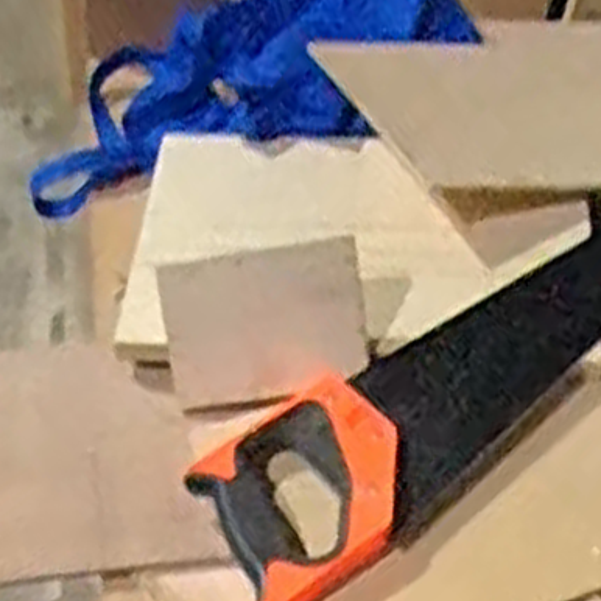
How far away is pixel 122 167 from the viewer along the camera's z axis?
3.211ft

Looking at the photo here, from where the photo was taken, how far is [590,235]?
0.885 m

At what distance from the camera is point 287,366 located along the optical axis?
80.5 cm

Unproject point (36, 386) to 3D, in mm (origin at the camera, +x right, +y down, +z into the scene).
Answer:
(-175, 57, 811)

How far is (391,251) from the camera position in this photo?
0.852 meters

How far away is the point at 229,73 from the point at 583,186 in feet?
0.914

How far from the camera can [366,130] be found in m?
0.940

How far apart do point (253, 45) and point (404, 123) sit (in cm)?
13.9

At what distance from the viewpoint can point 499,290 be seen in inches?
33.24

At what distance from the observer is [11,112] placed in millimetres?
2046

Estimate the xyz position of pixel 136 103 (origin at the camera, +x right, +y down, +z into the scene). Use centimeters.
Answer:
(-13.1, -15.6, 99.8)

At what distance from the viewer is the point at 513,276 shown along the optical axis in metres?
0.858

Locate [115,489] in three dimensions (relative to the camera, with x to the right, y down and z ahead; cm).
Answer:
(-11.3, 11.6, 75.1)

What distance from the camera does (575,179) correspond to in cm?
92.3

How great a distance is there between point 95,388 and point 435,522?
9.41 inches

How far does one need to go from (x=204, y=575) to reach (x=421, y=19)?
1.625 feet

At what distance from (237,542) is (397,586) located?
10.1cm

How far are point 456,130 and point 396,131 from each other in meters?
0.044
